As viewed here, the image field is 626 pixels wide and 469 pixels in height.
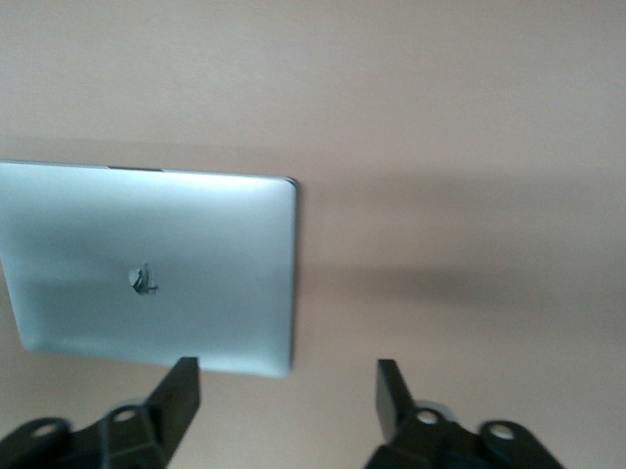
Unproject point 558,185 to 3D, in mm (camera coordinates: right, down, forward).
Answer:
(216, -45, 332)

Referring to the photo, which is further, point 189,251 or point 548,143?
point 189,251

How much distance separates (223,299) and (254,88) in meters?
0.204

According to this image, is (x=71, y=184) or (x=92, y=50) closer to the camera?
(x=92, y=50)

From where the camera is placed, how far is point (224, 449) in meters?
0.448

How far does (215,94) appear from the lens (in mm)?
333

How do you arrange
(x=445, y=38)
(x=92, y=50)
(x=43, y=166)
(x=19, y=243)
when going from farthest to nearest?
(x=19, y=243)
(x=43, y=166)
(x=92, y=50)
(x=445, y=38)

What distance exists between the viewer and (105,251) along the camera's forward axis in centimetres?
37.7

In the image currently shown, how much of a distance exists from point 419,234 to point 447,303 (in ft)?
0.255

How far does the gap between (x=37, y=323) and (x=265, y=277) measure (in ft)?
0.868

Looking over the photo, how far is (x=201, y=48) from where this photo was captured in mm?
324

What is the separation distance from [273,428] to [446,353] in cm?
21.4

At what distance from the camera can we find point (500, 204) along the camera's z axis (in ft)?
1.119

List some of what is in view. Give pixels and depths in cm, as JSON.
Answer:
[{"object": "laptop", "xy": [148, 265], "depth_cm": 37.7}]

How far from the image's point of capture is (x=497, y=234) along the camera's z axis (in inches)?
13.74

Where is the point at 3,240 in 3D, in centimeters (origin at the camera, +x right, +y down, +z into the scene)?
(-32.0, 0.5, 38.5)

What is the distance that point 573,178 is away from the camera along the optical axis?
33.0cm

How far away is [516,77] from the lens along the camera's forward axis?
31.1 centimetres
